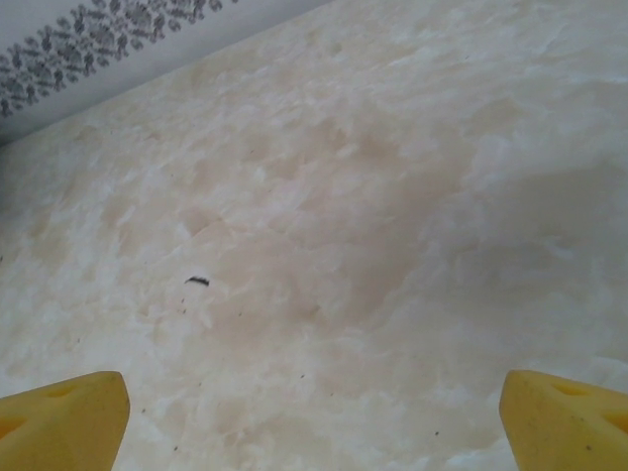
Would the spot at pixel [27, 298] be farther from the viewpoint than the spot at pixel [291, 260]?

Yes.

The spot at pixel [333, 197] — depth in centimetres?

29.5 centimeters.

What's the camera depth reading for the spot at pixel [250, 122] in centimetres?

38.3 centimeters.

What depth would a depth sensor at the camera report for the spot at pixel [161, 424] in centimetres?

26.5 centimeters.

